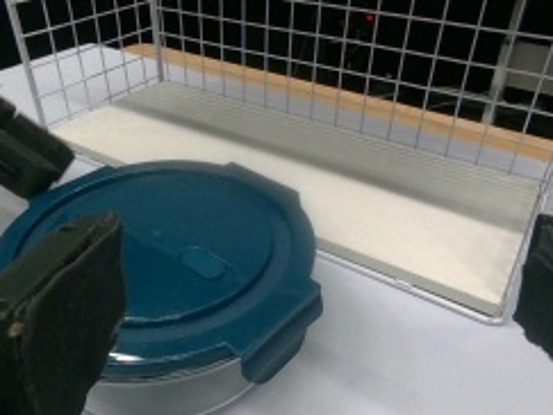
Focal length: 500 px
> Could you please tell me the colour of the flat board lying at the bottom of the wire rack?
Cream or off-white
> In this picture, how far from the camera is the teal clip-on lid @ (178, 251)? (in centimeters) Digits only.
22.3
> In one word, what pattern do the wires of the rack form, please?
Grid
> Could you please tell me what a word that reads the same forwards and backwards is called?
A palindrome
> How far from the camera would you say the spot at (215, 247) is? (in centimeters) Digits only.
22.6
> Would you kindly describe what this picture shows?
A round clear container with a dark teal lid sits between dark gripper fingers, in front of a metal wire rack with a pale board in it, on a white surface.
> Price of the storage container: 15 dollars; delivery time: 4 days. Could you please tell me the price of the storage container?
The storage container costs 15 dollars.
